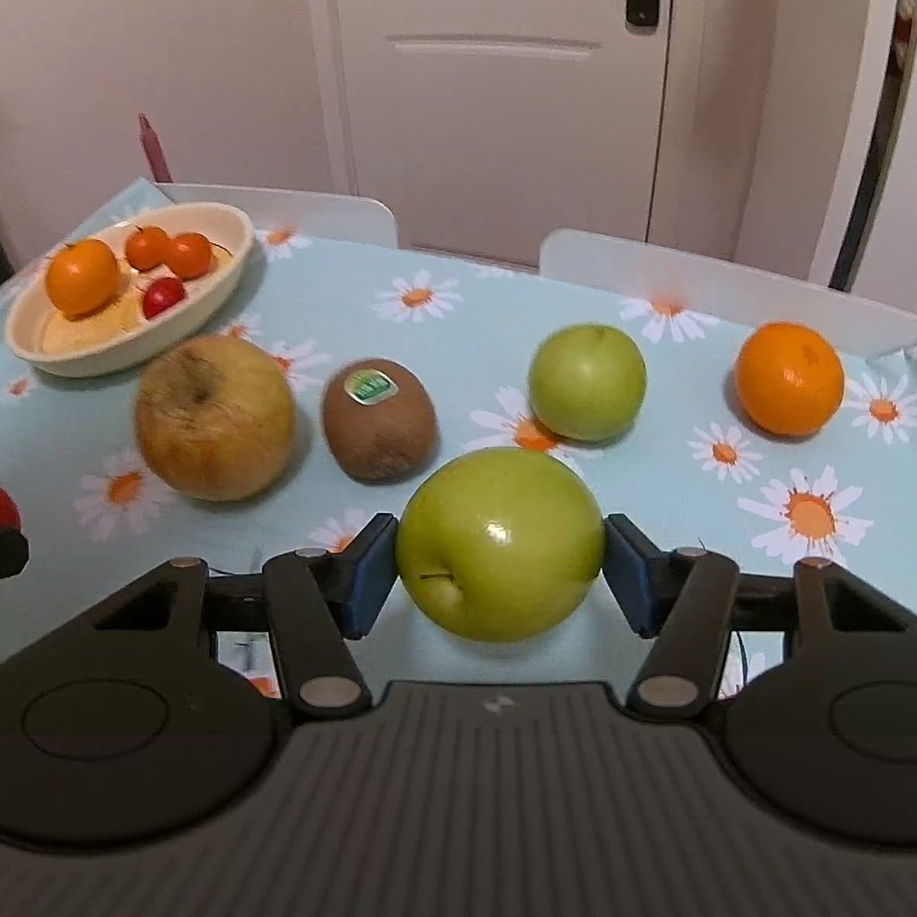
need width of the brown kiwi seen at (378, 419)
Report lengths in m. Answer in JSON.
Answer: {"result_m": 0.048}
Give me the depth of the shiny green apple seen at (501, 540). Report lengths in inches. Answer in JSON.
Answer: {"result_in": 4.5}
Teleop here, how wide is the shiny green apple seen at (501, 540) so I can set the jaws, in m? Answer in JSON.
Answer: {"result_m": 0.047}
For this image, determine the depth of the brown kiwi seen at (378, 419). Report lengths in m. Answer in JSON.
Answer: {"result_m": 0.229}
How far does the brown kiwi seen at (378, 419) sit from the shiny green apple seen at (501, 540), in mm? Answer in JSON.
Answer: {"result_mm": 125}
